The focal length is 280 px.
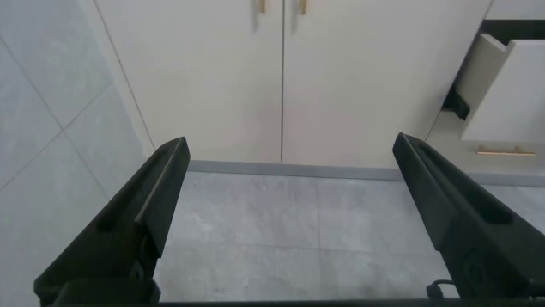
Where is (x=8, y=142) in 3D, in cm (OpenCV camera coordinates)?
(-43.6, -1.8, 45.3)

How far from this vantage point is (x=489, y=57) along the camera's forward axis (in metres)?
0.555

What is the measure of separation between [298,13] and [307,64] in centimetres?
11.7

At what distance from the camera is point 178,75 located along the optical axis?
703 millimetres

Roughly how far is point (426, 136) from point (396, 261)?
1.195 feet

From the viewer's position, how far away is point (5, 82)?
0.445 metres

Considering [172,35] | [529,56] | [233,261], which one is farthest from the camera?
[233,261]

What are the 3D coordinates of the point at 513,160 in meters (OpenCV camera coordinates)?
(0.743, 0.021, 0.840)

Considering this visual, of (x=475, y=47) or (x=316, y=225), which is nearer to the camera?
(x=475, y=47)

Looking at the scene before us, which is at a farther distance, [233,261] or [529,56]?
[233,261]

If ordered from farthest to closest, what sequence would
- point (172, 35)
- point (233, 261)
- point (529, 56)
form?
point (233, 261) > point (172, 35) > point (529, 56)

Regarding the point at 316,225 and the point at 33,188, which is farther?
the point at 316,225

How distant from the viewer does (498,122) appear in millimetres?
603

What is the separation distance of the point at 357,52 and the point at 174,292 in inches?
29.58

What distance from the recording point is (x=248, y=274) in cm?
75.6

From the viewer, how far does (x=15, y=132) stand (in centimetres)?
46.5

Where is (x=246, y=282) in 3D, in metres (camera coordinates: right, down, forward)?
(-0.068, 0.345, 0.739)

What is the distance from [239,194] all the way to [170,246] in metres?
0.278

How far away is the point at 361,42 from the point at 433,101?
0.847 feet

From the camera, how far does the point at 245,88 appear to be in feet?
2.356

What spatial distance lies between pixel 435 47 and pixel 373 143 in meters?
0.301

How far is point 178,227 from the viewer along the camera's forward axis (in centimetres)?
87.5

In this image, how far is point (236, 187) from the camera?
1002 millimetres
